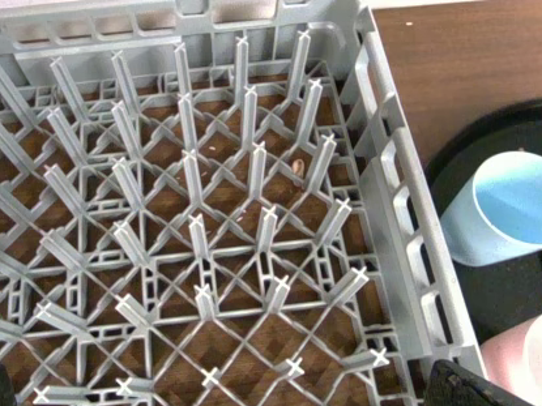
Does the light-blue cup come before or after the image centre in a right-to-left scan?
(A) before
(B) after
(A)
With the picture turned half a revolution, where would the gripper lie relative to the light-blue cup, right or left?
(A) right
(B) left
(A)
